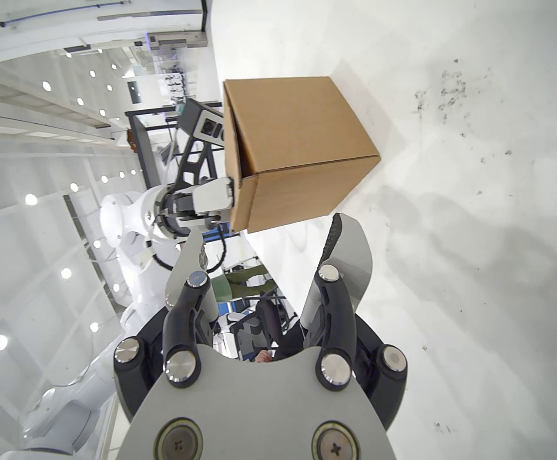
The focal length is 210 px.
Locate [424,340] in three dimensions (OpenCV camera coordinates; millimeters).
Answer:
(99, 72, 120)

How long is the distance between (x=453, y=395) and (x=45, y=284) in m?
4.74

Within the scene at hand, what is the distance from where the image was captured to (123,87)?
14.118 feet

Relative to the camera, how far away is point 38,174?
3305mm

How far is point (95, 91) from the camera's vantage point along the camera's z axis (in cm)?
417.2

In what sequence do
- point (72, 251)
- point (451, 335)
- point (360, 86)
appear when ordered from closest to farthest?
point (451, 335) < point (360, 86) < point (72, 251)

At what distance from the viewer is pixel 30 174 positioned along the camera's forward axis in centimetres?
316.3

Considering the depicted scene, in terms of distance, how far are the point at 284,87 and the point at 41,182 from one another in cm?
495.9

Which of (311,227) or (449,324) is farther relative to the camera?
(311,227)

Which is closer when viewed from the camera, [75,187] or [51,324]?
[51,324]

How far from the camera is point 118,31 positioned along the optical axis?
265.2cm

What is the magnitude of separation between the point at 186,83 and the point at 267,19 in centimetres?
493.9

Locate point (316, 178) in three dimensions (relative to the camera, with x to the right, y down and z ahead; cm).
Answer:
(3.1, -2.7, 12.6)

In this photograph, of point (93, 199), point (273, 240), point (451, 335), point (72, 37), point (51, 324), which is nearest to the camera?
point (451, 335)

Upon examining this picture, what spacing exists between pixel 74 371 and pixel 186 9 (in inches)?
231.78

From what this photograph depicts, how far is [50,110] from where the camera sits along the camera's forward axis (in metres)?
3.48

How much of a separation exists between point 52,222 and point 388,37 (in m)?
4.96

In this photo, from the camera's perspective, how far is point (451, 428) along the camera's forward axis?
0.11 meters

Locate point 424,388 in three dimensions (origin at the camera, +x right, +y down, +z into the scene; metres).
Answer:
(0.106, 0.108, 0.124)

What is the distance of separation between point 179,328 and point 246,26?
1.231 feet

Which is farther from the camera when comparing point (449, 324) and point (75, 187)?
point (75, 187)

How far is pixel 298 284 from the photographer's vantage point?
1.045 ft

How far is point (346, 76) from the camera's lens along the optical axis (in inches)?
5.37
